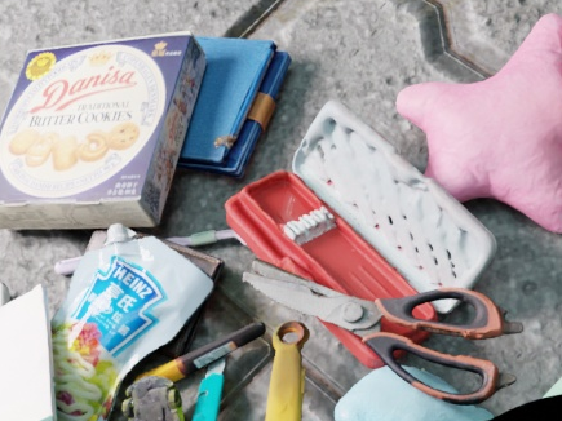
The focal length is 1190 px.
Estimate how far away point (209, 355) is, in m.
0.98
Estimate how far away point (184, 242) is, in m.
1.03
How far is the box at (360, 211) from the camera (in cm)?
96.9
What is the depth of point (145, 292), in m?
1.01
